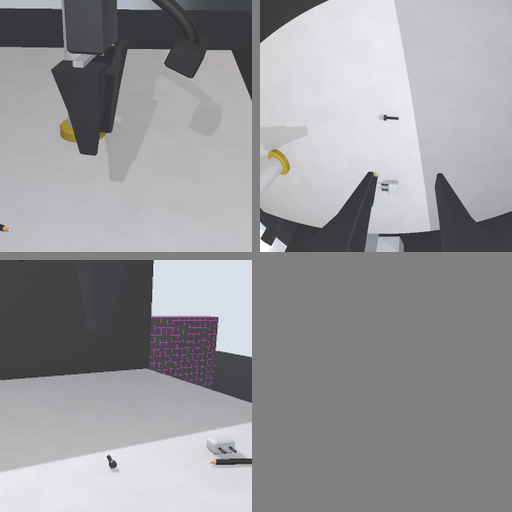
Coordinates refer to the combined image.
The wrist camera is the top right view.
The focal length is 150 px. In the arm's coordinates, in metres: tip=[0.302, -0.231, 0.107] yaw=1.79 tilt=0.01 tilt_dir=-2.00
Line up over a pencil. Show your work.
Pencil: pixel (376, 181)
Going straight down, the gripper lands at: (407, 111)
Gap right in the picture ≈ -0.075 m
Gap up in the picture ≈ -0.181 m
Picture right, in the arm's axes = (cos(yaw), sin(yaw)) = (cos(1.79), sin(1.79)) = (-0.217, 0.976)
Picture up, in the arm's axes = (-sin(yaw), cos(yaw)) = (-0.976, -0.217)
Move = gap right × picture right + gap up × picture up = -0.075 × (-0.217, 0.976) + (-0.181) × (-0.976, -0.217) = (0.193, -0.034) m
Goal = tip + move = (0.302, -0.231) + (0.193, -0.034) = (0.495, -0.265) m
Length of the move = √(0.193² + (-0.034)²) = 0.196 m
Lined up to begin with (within 0.02 m)? 0.196 ≥ 0.02, so no
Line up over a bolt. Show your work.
Bolt: pixel (389, 118)
Going straight down, the gripper lands at: (407, 111)
Gap right in the picture ≈ -0.034 m
Gap up in the picture ≈ -0.013 m
Picture right, in the arm's axes = (cos(yaw), sin(yaw)) = (cos(1.79), sin(1.79)) = (-0.217, 0.976)
Picture up, in the arm's axes = (-sin(yaw), cos(yaw)) = (-0.976, -0.217)
Move = gap right × picture right + gap up × picture up = -0.034 × (-0.217, 0.976) + (-0.013) × (-0.976, -0.217) = (0.020, -0.030) m
Goal = tip + move = (0.302, -0.231) + (0.020, -0.030) = (0.322, -0.261) m
Length of the move = √(0.020² + (-0.030)²) = 0.036 m
Lined up to begin with (within 0.02 m)? 0.036 ≥ 0.02, so no
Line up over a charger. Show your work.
Charger: pixel (392, 187)
Going straight down, the gripper lands at: (407, 111)
Gap right in the picture ≈ -0.035 m
Gap up in the picture ≈ -0.188 m
Picture right, in the arm's axes = (cos(yaw), sin(yaw)) = (cos(1.79), sin(1.79)) = (-0.217, 0.976)
Picture up, in the arm's axes = (-sin(yaw), cos(yaw)) = (-0.976, -0.217)
Move = gap right × picture right + gap up × picture up = -0.035 × (-0.217, 0.976) + (-0.188) × (-0.976, -0.217) = (0.191, 0.007) m
Goal = tip + move = (0.302, -0.231) + (0.191, 0.007) = (0.493, -0.224) m
Length of the move = √(0.191² + 0.007²) = 0.191 m
Lined up to begin with (within 0.02 m)? 0.191 ≥ 0.02, so no
